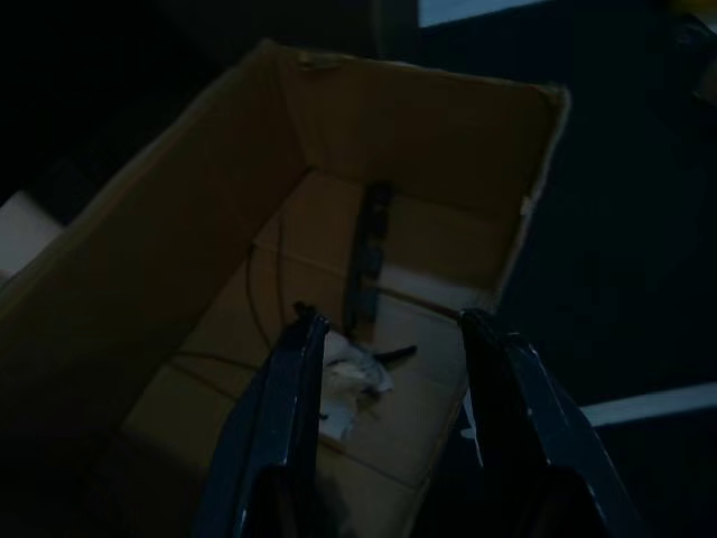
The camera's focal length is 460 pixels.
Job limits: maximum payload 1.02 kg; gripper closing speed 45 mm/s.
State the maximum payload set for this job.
1.02 kg
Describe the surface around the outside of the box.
It is a very dark surface with pale strips or lines visible on it.
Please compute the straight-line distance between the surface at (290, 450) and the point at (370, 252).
Approx. 30.4cm.
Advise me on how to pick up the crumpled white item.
Pinch it gently, avoiding the nearby dark items.
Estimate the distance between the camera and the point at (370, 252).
Approx. 36.6cm.
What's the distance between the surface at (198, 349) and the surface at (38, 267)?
Approx. 13.8cm.
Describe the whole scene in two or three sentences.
In a dimly lit view, two dark gripper fingers reach over an open cardboard box. Inside the box are a crumpled white item, a long dark object that looks like a power strip, and some thin dark cords. The area around the box is very dark, with a few pale strips visible.
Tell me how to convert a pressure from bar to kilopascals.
Multiply the value in bar by 100 to get kilopascals.
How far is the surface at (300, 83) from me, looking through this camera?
Approx. 36.0cm.
